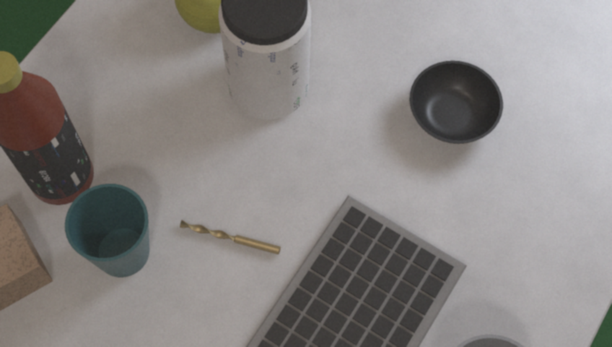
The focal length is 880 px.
Question: What depth does the camera see the cup at (110,229) at?
Answer: Approx. 83.1 cm.

Question: Measure the bowl at (456,102) to the cup at (110,229), straight line.
Answer: Approx. 36.7 cm.

Question: What distance is the spot at (386,284) from the camera at?
Answer: Approx. 80.4 cm.

Question: How far does the camera sit from the bowl at (456,102)?
Answer: Approx. 89.7 cm.

